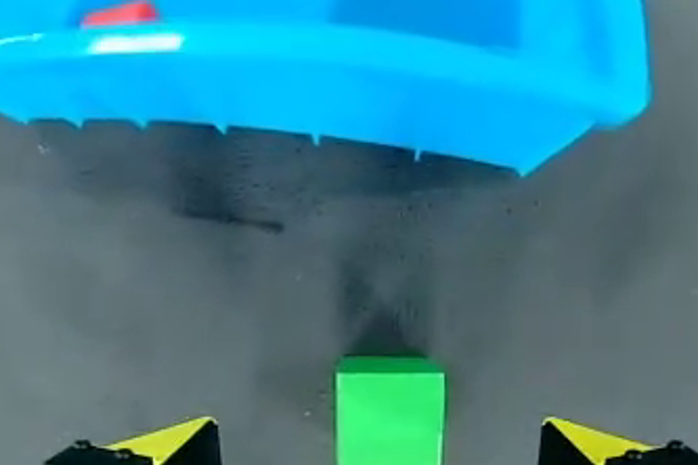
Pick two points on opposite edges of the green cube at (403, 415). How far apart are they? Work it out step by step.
True span ≈ 2.8 cm
Endpoints: (336, 415), (443, 415)
Span in pixels = 443 − 336 = 107 px
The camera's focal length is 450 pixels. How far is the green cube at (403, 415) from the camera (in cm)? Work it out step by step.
Depth = focal length × true span ÷ span in pixels = 450 × 2.8 ÷ 107 = 11.8 cm
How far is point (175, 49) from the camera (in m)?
0.074
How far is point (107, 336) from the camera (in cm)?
13.4
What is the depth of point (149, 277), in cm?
13.6
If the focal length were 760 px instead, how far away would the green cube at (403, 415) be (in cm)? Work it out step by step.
Depth = focal length × true span ÷ span in pixels = 760 × 2.8 ÷ 107 = 19.9 cm
